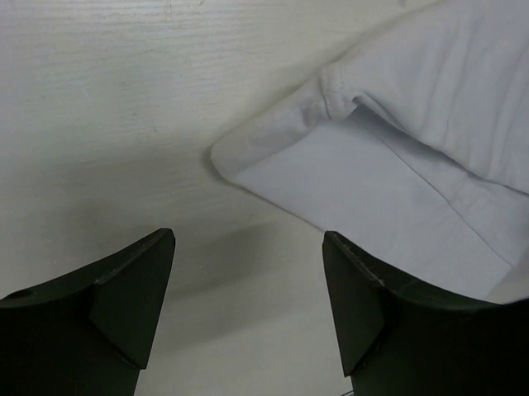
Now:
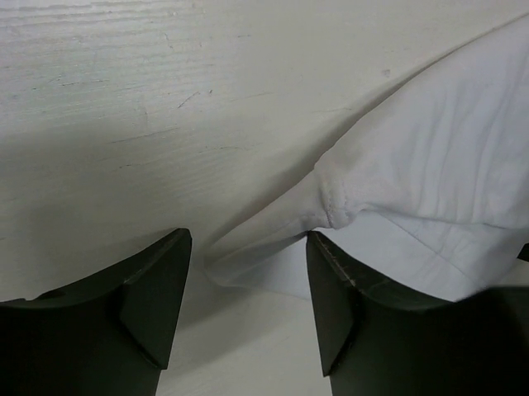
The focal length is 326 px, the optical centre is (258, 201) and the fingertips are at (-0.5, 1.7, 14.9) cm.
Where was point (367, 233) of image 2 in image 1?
[373, 164]
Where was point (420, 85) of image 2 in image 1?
[433, 10]
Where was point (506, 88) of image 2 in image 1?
out of view
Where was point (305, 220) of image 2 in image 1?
[305, 110]
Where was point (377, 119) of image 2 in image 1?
[383, 31]
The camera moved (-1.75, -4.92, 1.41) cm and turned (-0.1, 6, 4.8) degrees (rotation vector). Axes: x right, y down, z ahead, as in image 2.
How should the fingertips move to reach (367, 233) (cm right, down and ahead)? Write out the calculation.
Same point in image 1: (373, 164)
Lens distortion: small
With the camera's turn undone = (373, 164) rotated by (0.1, -6, -4.8) degrees = (333, 157)
Shift in y = 157 - 233 = -76 px
Pixels from centre = 157 - 201 = -44 px
Depth = (focal length * move down - pixels from centre * move ahead) / shift = (326 * (-4.92) - (-44) * 1.41) / (-76) = (-1603.92 - (-62.04)) / (-76) = -1541.88 / (-76) = 20.3 cm
Right of the camera = (x - centre x) * depth / focal length = (367 - 258) * 20.3 / 326 = 6.8 cm
Down from the camera = (y - centre y) * depth / focal length = (233 - 201) * 20.3 / 326 = 2.0 cm
From the fingertips = (right, down, depth) - fingertips = (6.8, 2.0, 20.3) - (-0.5, 1.7, 14.9) = (7.3, 0.3, 5.4) cm
Between the fingers? no
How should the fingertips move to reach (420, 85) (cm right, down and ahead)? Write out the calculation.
Same point in image 1: (433, 10)
Lens distortion: small
With the camera's turn undone = (433, 10) rotated by (0.1, -6, -4.8) degrees = (376, 6)
Shift in y = 6 - 85 = -79 px
Pixels from centre = 6 - 201 = -195 px
Depth = (focal length * move down - pixels from centre * move ahead) / shift = (326 * (-4.92) - (-195) * 1.41) / (-79) = (-1603.92 - (-274.95)) / (-79) = -1328.97 / (-79) = 16.8 cm
Right of the camera = (x - centre x) * depth / focal length = (420 - 258) * 16.8 / 326 = 8.3 cm
Down from the camera = (y - centre y) * depth / focal length = (85 - 201) * 16.8 / 326 = -6.0 cm
From the fingertips = (right, down, depth) - fingertips = (8.3, -6.0, 16.8) - (-0.5, 1.7, 14.9) = (8.8, -7.7, 1.9) cm
Between the fingers? no
